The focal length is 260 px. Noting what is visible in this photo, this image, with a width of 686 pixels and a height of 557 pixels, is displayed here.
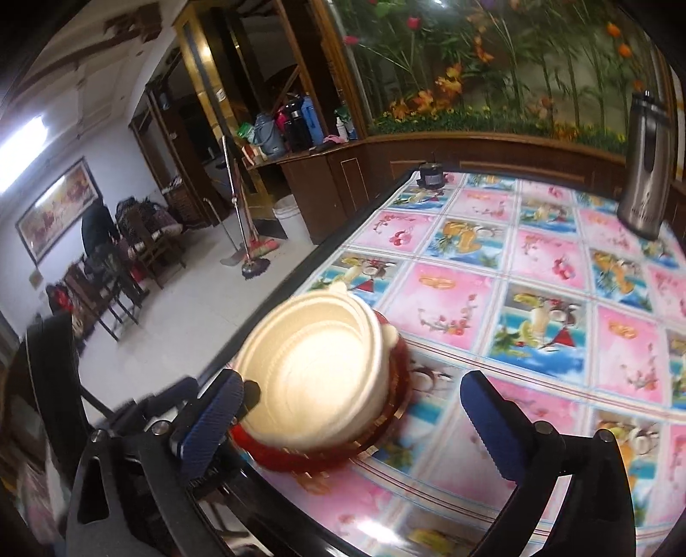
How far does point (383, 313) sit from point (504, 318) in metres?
0.161

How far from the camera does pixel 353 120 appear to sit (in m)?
1.301

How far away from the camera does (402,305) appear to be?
0.353m

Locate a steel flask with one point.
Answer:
(645, 168)

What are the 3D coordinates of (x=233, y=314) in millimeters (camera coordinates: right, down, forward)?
(-821, 135, 1730)

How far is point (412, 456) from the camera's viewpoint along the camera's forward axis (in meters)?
0.209

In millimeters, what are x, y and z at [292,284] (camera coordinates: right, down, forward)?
(-102, -18, 458)

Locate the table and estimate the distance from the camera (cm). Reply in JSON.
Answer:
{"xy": [536, 274], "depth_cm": 31.8}

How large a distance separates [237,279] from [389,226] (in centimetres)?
186.8

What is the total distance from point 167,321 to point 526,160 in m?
2.851

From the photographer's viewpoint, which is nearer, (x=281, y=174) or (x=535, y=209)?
(x=535, y=209)

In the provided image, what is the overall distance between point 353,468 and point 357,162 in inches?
62.37

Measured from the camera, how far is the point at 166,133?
239.5 cm

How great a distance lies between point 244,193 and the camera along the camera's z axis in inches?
82.63

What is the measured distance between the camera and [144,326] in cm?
206.7

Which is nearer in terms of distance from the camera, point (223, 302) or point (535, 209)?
point (535, 209)

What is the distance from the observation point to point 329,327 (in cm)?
25.7

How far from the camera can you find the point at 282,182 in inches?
82.13

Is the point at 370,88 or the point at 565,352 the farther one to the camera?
the point at 370,88
